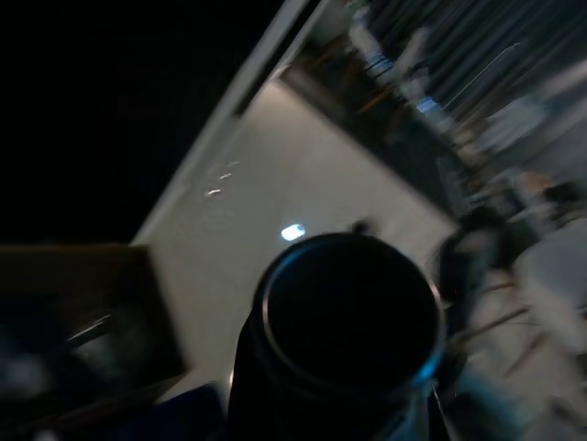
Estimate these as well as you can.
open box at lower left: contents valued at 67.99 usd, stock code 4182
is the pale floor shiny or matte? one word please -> shiny
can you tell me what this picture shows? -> a dim, tilted view of a room with a dark round object up close, a pale floor, an open box on the left and some furniture on the right.
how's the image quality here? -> it's dark and quite blurry.
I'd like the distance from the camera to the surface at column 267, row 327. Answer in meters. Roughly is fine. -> 0.08
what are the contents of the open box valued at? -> 67.99 usd
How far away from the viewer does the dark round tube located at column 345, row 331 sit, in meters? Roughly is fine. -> 0.09
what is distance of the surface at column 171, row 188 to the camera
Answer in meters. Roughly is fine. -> 0.73
